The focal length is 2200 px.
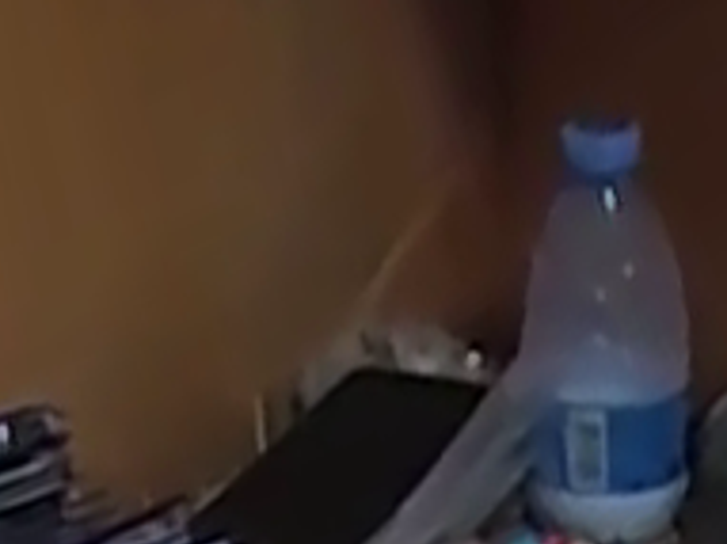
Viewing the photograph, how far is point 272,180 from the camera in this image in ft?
3.067

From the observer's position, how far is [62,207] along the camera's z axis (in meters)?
0.863

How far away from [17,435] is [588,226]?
244 millimetres

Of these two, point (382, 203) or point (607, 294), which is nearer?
point (607, 294)

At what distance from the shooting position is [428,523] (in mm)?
778

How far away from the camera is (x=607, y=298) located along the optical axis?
0.817 meters

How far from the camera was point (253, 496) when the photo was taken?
823 millimetres

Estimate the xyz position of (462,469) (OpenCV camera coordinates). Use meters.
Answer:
(0.035, 0.071, 0.790)

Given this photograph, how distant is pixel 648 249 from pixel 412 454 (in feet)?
0.378

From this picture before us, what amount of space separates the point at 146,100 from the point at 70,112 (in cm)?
4.3

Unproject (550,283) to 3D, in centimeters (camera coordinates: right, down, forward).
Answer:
(6.9, 0.4, 82.0)

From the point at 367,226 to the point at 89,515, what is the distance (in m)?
0.344

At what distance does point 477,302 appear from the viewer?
96.3cm

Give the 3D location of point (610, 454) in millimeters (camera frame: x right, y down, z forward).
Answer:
(92, 68, 832)

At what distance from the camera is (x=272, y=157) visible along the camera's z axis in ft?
3.076

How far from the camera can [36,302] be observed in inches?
34.27

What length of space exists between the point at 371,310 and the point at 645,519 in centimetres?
16.5

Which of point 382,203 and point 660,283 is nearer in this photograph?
point 660,283

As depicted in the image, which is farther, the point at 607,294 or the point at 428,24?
the point at 428,24

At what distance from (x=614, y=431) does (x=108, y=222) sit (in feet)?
0.719

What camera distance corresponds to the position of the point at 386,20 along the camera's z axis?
960mm
